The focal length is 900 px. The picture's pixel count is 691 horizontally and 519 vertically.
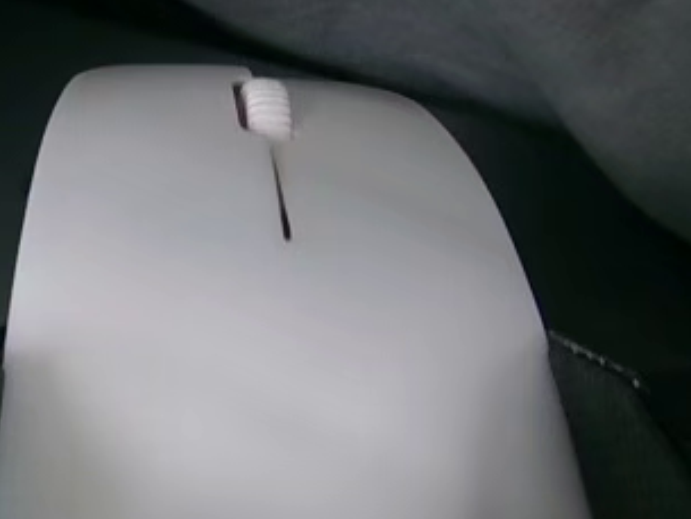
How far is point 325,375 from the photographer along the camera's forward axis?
3.21 inches

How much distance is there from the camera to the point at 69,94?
0.354 ft

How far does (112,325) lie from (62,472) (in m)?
0.015

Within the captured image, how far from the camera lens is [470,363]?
8.7 centimetres

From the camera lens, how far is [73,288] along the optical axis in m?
0.082

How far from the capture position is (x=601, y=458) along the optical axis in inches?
3.18

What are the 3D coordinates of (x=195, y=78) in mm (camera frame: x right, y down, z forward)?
(-19, -23, 111)

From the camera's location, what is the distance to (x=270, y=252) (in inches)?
3.57

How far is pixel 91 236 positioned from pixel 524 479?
0.154 feet

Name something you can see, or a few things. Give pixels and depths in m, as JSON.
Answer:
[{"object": "mouse", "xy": [286, 452], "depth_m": 0.075}]

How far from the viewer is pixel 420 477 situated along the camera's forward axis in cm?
7.8

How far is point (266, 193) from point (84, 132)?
2.3 cm

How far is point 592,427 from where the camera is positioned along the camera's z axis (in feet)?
0.271

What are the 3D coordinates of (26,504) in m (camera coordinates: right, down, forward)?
(-0.026, 0.020, 0.069)
